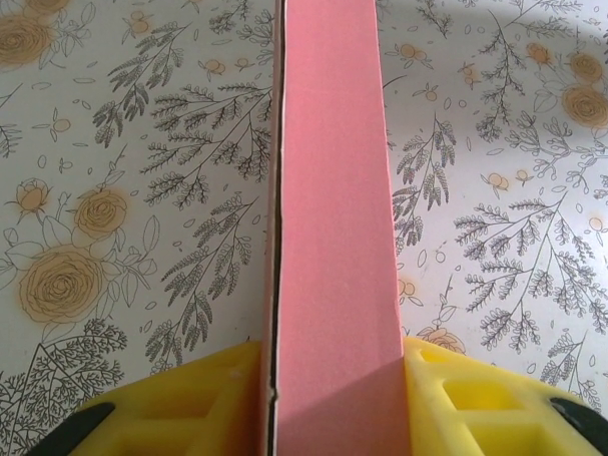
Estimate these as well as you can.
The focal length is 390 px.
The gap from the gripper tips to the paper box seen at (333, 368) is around 2.1 centimetres.
